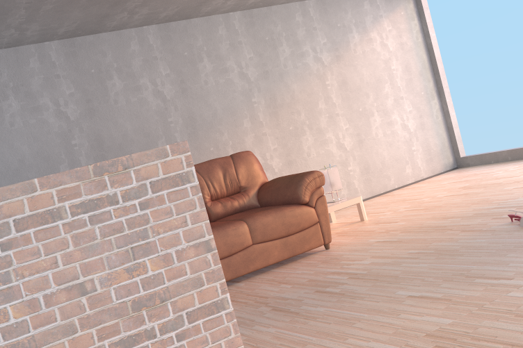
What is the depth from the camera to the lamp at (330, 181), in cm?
611.5
